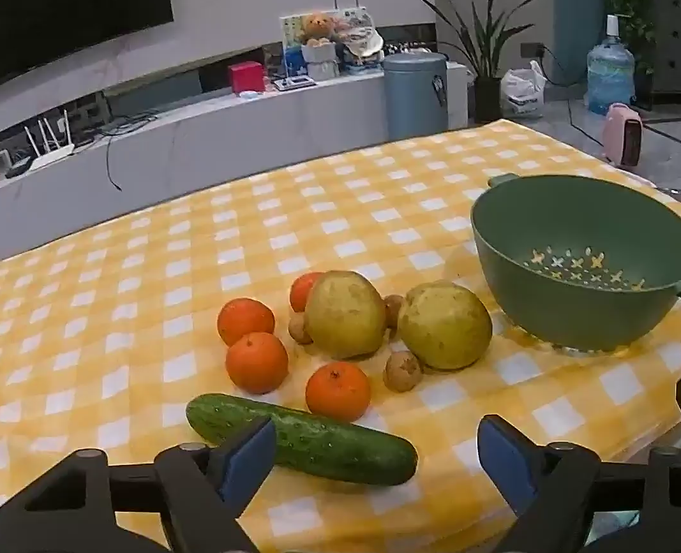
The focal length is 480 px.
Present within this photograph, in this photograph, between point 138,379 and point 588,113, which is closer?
point 138,379

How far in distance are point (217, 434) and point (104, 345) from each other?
20.7 centimetres

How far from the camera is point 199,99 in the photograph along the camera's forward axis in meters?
1.934

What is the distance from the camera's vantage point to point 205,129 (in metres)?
1.760

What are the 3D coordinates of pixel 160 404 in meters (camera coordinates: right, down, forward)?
(-0.146, 0.100, 0.354)

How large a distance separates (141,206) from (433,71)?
1265 millimetres

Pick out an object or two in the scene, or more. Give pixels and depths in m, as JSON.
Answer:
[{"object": "yellow-and-white checked tablecloth", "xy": [119, 268], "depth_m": 0.559}, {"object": "small brown round fruits", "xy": [402, 372], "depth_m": 0.328}, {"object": "long dark green cucumber", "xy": [303, 438], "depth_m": 0.271}]

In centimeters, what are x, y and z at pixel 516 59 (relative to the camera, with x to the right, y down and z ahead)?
(93.6, -120.8, 229.1)

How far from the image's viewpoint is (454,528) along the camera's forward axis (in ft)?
0.832

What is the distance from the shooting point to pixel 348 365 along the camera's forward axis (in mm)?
323

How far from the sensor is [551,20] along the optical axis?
2.203 m

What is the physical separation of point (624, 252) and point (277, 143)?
1.653 m

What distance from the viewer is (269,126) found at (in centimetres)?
183.7

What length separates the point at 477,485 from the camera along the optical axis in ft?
0.867

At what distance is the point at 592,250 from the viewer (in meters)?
0.438

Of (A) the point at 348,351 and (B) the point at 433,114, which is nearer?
(A) the point at 348,351

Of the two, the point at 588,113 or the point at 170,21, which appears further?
the point at 588,113

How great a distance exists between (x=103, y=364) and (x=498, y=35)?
7.071 ft
